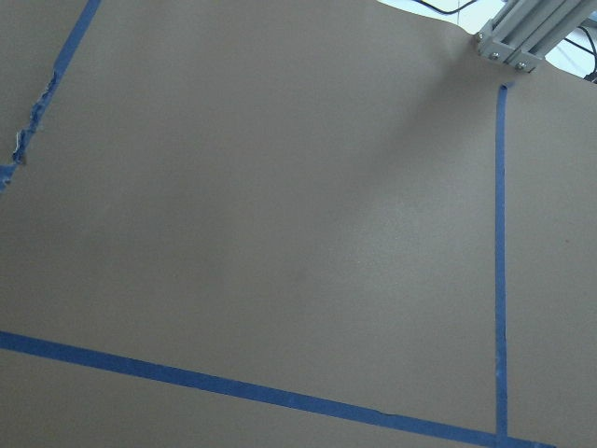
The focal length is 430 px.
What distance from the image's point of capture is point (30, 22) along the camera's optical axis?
0.346 metres

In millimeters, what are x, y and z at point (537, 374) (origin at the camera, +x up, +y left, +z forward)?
(-119, -191, 347)

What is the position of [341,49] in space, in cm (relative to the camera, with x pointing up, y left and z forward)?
(17.2, -4.1, 41.9)

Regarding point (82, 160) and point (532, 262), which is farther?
point (532, 262)

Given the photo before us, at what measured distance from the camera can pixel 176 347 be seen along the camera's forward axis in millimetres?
290

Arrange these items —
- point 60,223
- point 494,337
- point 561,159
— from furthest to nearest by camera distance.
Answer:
point 561,159 → point 494,337 → point 60,223

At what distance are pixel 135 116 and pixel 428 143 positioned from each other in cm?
25.8

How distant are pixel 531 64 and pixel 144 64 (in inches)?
15.43

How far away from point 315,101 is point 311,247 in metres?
0.139

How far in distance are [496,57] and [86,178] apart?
0.417 meters

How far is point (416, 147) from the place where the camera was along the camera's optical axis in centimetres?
40.0

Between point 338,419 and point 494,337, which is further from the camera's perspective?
point 494,337

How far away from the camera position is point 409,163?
392 millimetres

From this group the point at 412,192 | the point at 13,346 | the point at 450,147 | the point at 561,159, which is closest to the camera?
the point at 13,346

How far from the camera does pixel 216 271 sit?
314 millimetres

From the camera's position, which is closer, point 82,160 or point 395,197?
point 82,160

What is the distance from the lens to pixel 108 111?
33.7 centimetres

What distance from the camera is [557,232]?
0.407m

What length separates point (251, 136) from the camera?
0.360m

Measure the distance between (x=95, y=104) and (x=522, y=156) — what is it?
0.392 m

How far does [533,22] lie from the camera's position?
16.43 inches

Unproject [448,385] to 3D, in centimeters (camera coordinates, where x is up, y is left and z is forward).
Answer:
(-11.9, -11.2, 32.5)

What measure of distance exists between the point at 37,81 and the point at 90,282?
0.165 m
